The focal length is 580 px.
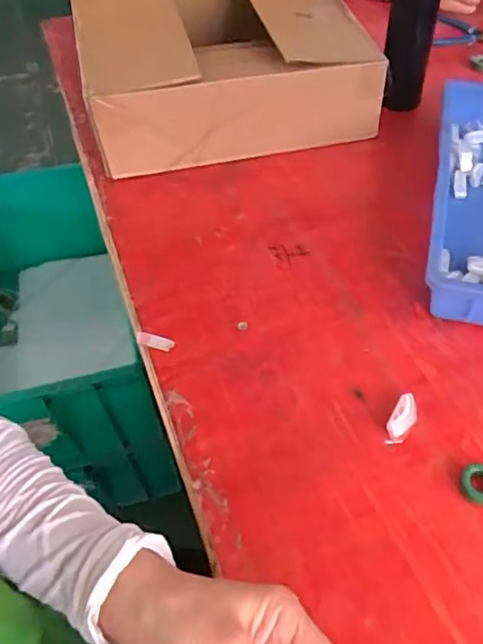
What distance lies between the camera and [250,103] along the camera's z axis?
71.5 centimetres

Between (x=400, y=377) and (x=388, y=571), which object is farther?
(x=400, y=377)

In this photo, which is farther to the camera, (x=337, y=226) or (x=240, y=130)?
(x=240, y=130)

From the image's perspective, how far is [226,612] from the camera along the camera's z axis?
0.310 meters

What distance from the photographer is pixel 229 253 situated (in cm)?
63.2

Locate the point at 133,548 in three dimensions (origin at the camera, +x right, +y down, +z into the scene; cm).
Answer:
(-6.1, 13.2, 34.7)

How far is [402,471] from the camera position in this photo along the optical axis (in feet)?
1.489

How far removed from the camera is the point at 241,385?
1.717 ft

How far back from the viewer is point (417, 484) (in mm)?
446

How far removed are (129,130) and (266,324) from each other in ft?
1.200

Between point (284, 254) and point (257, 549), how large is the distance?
0.306 metres

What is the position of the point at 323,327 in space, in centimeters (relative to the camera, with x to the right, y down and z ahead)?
(8.0, 0.6, 55.7)

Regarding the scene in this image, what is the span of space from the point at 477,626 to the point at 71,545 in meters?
0.273

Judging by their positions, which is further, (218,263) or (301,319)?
(218,263)

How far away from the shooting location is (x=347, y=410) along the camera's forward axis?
0.490m

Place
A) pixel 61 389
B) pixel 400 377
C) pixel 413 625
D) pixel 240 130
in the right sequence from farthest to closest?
pixel 61 389 > pixel 240 130 > pixel 400 377 > pixel 413 625

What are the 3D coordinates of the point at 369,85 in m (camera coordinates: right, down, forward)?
(0.154, -0.284, 0.682)

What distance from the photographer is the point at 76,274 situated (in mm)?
1296

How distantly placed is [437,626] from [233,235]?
42.7 centimetres

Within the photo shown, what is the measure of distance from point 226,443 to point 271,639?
0.638 ft

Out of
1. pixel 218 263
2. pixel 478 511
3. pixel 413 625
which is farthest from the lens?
pixel 218 263

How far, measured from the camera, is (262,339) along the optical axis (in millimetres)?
552

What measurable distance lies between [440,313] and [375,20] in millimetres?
699
